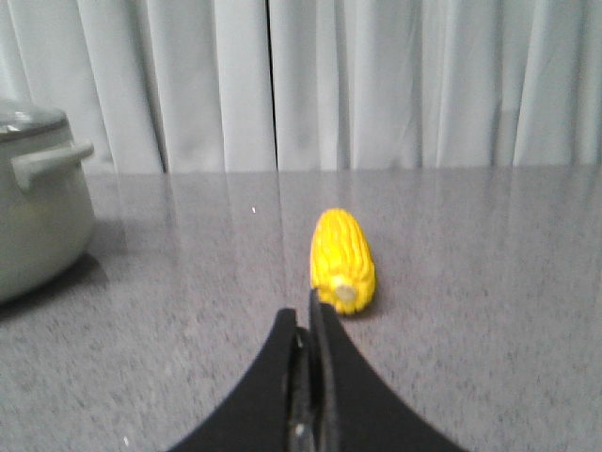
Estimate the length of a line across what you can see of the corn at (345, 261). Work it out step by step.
Real size ≈ 4.8 cm
Endpoints: (310, 261), (372, 261)
Apparent size = 372 - 310 = 62 px
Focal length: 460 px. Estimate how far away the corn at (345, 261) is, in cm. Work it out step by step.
Depth = focal length · real size / apparent size = 460 · 4.8 / 62 = 35.6 cm
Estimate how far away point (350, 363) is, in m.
0.085
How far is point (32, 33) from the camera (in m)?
0.729
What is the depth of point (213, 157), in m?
0.801
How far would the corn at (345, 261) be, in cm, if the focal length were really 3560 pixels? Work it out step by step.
Depth = focal length · real size / apparent size = 3560 · 4.8 / 62 = 275.6 cm
